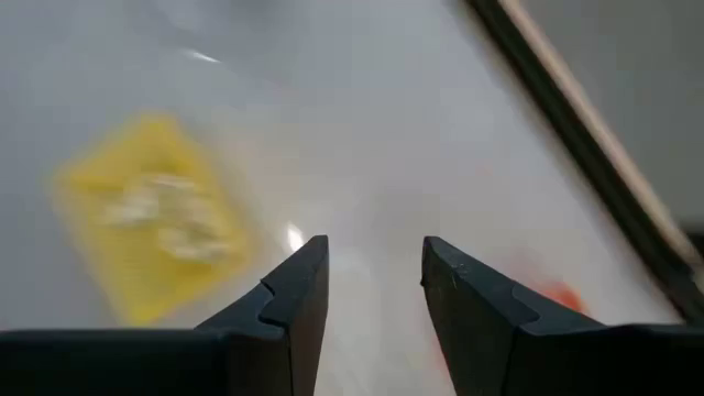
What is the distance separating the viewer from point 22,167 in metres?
0.364

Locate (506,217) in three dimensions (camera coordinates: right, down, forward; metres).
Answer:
(0.146, 0.019, 0.333)

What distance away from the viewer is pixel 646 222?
0.313m

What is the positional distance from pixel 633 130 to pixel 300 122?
31.4 centimetres

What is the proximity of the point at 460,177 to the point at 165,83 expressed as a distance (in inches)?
11.94

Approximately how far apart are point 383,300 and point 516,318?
0.935 feet

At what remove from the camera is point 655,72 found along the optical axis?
33.3cm

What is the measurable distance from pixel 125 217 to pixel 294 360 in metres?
0.344

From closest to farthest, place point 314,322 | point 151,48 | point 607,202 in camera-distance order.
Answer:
1. point 314,322
2. point 607,202
3. point 151,48

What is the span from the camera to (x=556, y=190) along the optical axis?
1.086 feet

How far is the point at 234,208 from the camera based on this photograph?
349 millimetres

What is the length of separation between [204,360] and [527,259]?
34.8cm

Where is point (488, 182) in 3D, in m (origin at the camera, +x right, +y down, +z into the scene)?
(0.130, -0.014, 0.334)

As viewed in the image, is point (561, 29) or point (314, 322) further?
point (561, 29)

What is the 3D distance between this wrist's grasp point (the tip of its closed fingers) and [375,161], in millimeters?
238

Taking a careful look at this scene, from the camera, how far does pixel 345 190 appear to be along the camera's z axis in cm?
34.2

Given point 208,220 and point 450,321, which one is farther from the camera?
point 208,220

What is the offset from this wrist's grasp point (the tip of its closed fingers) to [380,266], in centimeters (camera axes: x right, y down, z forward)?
(1.8, 4.7, 22.9)

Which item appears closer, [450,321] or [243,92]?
[450,321]

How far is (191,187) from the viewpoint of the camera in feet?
1.109

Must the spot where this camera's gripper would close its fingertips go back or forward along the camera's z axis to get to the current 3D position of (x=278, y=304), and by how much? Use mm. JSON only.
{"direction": "back", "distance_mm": 43}

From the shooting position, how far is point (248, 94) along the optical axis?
35.1 centimetres

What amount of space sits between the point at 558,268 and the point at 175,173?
370 millimetres

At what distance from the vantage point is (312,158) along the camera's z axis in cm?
34.5

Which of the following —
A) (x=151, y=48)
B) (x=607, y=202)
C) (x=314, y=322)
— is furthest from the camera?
(x=151, y=48)

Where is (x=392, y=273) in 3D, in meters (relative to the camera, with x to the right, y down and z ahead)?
(0.040, 0.071, 0.338)

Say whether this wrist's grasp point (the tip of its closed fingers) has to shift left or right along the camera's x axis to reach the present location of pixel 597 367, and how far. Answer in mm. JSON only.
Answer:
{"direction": "right", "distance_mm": 21}
